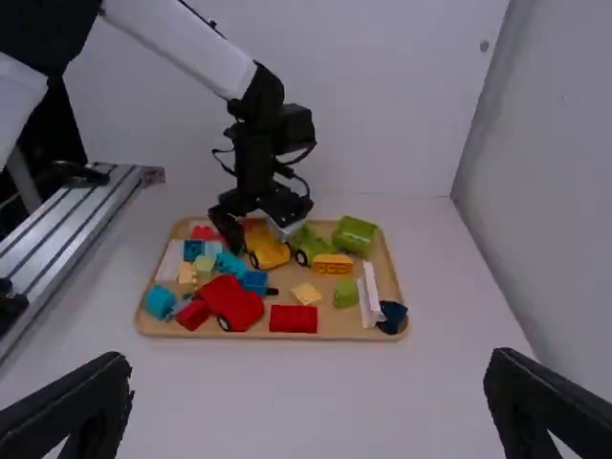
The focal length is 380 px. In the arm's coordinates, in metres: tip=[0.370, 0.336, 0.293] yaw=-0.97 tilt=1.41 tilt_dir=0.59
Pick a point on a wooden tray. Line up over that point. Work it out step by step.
Wooden tray: at (259, 335)
Where the gripper would land: below the picture
Offset right in the picture ≈ -0.046 m
Offset up in the picture ≈ 0.271 m
Picture right, in the arm's axes = (cos(yaw), sin(yaw)) = (cos(-0.97), sin(-0.97)) = (0.565, -0.825)
Picture up, in the arm's axes = (-sin(yaw), cos(yaw)) = (0.825, 0.565)
Move = offset right × picture right + offset up × picture up = -0.046 × (0.565, -0.825) + 0.271 × (0.825, 0.565) = (0.198, 0.191) m
Goal = tip + move = (0.370, 0.336) + (0.198, 0.191) = (0.568, 0.527) m
Distance to move = √(0.198² + 0.191²) = 0.275 m
Already lined up (within 0.02 m)? 0.275 ≥ 0.02, so no
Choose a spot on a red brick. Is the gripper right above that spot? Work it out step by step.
Red brick: at (293, 318)
Where the gripper would land: below the picture
Offset right in the picture ≈ -0.002 m
Offset up in the picture ≈ 0.289 m
Picture right, in the arm's axes = (cos(yaw), sin(yaw)) = (cos(-0.97), sin(-0.97)) = (0.565, -0.825)
Picture up, in the arm's axes = (-sin(yaw), cos(yaw)) = (0.825, 0.565)
Move = offset right × picture right + offset up × picture up = -0.002 × (0.565, -0.825) + 0.289 × (0.825, 0.565) = (0.237, 0.165) m
Goal = tip + move = (0.370, 0.336) + (0.237, 0.165) = (0.607, 0.501) m
Distance to move = √(0.237² + 0.165²) = 0.289 m
Lined up (within 0.02 m)? 0.289 ≥ 0.02, so no
